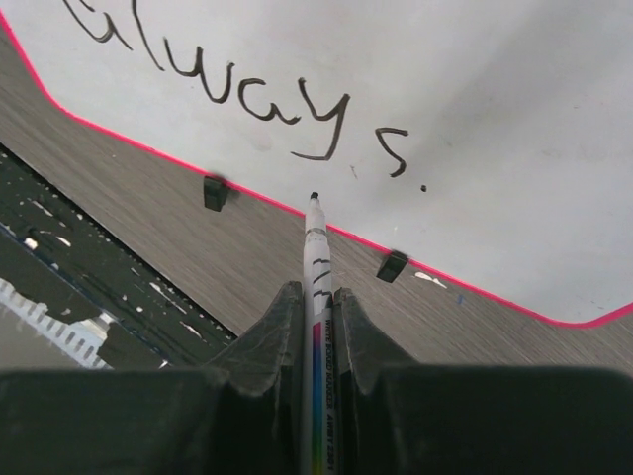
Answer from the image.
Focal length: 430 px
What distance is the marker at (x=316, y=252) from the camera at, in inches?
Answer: Roughly 6.1 in.
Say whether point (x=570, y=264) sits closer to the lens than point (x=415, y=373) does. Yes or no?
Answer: No.
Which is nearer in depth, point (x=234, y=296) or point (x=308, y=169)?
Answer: Point (x=308, y=169).
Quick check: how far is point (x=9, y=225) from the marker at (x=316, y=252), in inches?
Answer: Roughly 14.3 in.
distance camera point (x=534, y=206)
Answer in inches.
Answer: Roughly 8.4 in.
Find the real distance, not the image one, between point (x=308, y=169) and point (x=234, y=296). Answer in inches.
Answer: Roughly 6.1 in.
